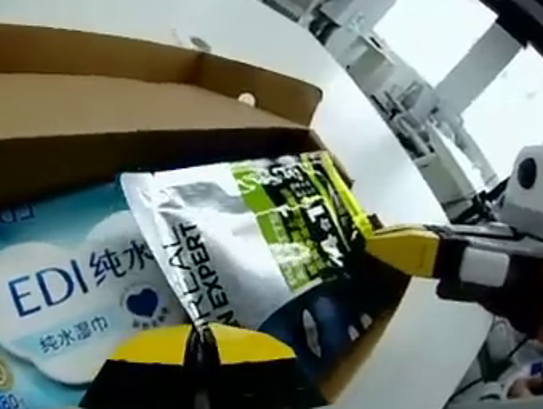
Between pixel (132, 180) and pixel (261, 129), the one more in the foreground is pixel (132, 180).
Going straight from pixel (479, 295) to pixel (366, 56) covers 495.3 cm.
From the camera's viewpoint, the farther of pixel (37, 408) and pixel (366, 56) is pixel (366, 56).
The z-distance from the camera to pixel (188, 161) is 19.7 cm.
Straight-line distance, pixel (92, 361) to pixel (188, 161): 12.5 cm.
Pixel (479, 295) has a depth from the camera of 18.3 cm.
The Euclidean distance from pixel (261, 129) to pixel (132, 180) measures 11.7 cm.
